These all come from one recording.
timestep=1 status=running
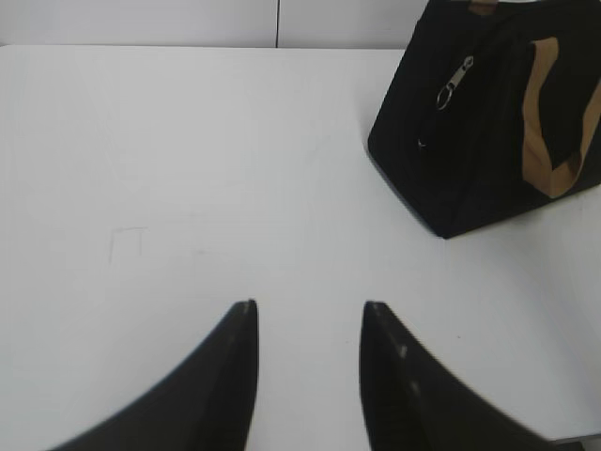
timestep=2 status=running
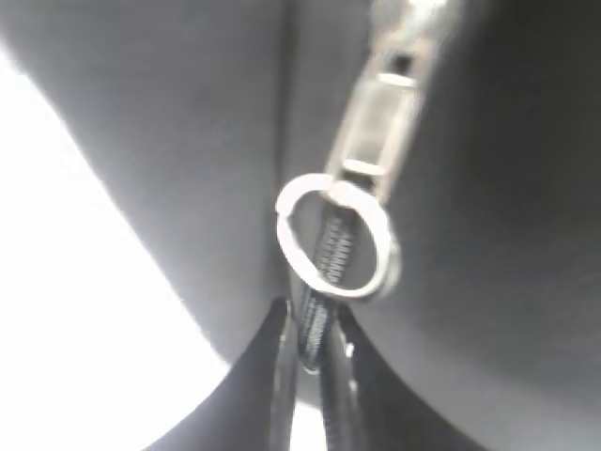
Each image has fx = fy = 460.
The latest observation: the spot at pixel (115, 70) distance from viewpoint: 17.0 centimetres
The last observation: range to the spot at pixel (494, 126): 14.8 centimetres
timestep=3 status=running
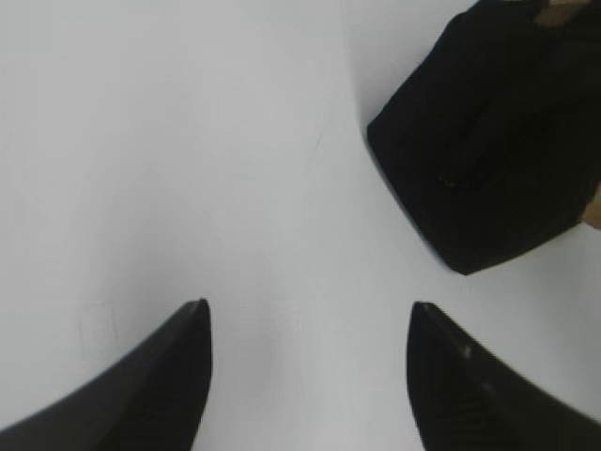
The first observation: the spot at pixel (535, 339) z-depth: 33.3 centimetres
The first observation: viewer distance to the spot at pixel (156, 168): 44.3 centimetres
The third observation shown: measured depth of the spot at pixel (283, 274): 32.2 centimetres
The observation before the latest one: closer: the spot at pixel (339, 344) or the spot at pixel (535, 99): the spot at pixel (339, 344)
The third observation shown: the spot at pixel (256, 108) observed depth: 36.0 centimetres
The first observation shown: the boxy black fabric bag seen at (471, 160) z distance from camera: 32.2 centimetres
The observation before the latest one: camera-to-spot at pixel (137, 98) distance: 16.8 centimetres
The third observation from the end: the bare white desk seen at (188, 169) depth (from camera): 44.4 centimetres
